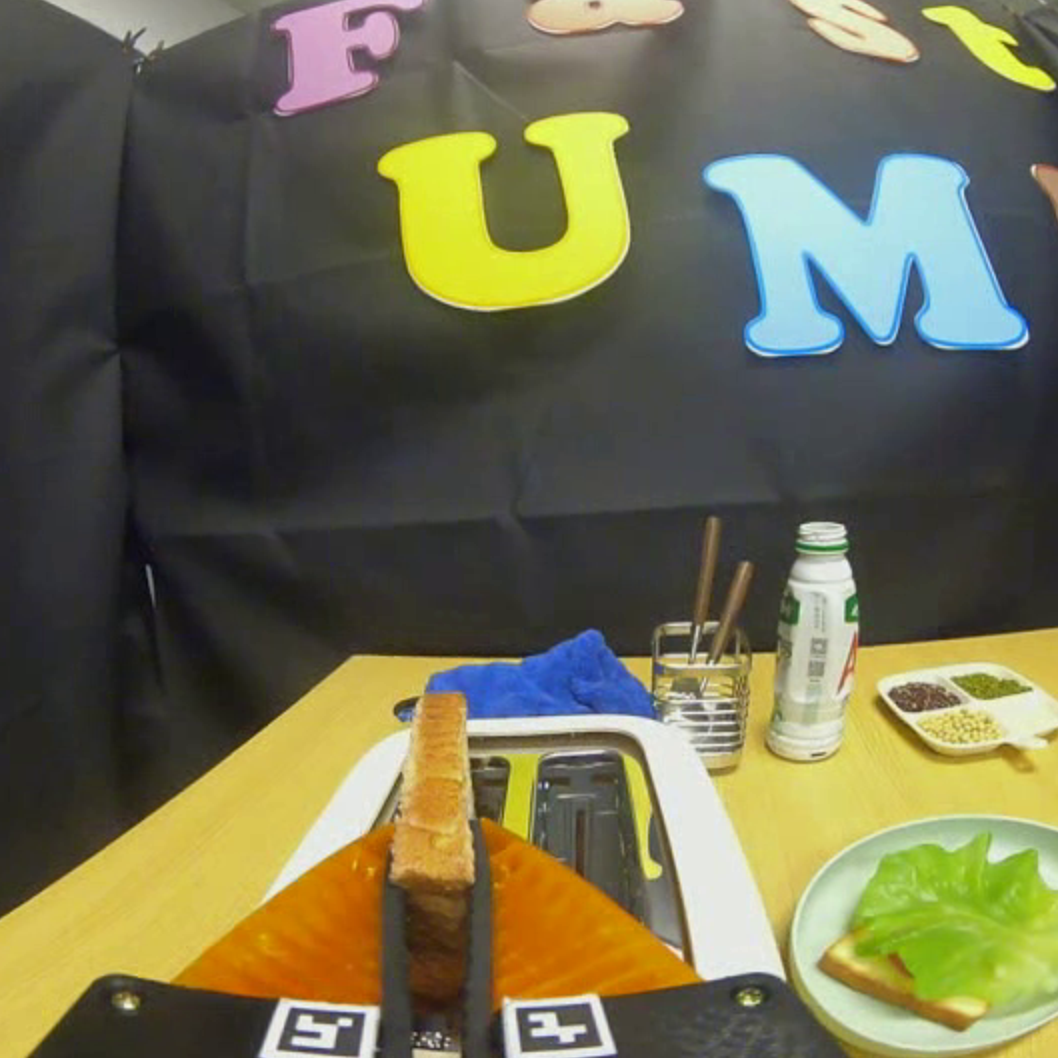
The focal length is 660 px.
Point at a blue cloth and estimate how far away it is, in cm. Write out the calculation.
Location: (557, 683)
Opposite edges: (430, 676), (630, 673)
Apparent size = sqrt((630 - 430)**2 + (676 - 673)**2) = 200 px
True size ~ 16.1 cm
Depth = focal length * true size / apparent size = 660 * 16.1 / 200 = 53.1 cm
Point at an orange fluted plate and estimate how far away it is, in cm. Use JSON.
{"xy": [345, 939], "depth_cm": 8.9}
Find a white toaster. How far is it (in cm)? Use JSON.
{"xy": [719, 877], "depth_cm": 12.9}
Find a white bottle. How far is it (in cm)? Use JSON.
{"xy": [813, 645], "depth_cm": 41.8}
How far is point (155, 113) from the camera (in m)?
0.742
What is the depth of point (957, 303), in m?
0.511
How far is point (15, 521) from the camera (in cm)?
68.9
